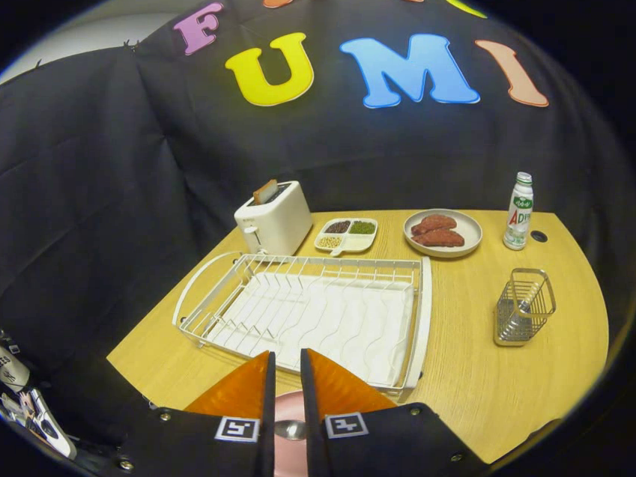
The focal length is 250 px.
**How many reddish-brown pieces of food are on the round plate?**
Two pieces

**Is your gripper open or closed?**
Your gripper is nearly closed, with only a narrow gap between its fingers.

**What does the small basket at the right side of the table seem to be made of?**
Metal wire

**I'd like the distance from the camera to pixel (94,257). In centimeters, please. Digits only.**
58.8

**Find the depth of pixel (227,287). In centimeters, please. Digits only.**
53.4

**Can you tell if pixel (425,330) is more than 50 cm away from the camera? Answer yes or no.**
no

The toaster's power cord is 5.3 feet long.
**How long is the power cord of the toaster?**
The toaster's power cord is 5.3 feet long.

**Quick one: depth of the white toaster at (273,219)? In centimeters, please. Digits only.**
55.2

